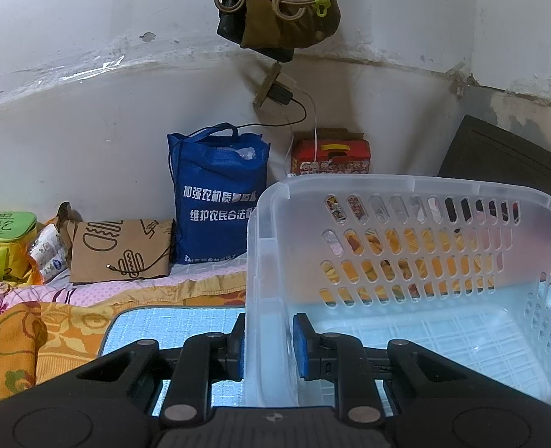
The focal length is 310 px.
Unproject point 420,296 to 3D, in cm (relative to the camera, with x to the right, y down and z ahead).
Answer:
(12.4, 6.0, 24.0)

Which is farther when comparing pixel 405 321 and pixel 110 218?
pixel 110 218

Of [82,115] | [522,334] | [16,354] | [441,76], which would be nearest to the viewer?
[522,334]

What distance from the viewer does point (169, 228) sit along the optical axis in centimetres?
83.4

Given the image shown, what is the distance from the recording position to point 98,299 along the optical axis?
0.595m

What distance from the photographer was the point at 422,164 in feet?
3.651

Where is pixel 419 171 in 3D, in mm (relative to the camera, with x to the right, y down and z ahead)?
(566, -216, 1124)

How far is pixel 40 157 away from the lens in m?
0.660

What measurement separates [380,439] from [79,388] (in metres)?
0.071

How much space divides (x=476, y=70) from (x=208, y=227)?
1.166 meters

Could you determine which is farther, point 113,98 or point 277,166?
point 277,166

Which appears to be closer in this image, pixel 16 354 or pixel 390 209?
pixel 390 209

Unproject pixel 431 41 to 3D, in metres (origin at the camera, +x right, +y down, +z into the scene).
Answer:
(0.550, -0.665, 0.870)

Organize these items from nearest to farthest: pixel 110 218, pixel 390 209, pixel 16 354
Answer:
pixel 390 209 < pixel 16 354 < pixel 110 218

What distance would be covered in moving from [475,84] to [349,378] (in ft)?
4.363

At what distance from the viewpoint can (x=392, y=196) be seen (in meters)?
0.199

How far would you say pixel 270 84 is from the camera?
0.769m

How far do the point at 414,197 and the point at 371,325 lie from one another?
0.109 meters

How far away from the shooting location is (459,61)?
3.064 ft

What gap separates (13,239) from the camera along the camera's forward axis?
0.590 metres

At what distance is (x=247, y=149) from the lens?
766mm

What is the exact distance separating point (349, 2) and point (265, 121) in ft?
1.532
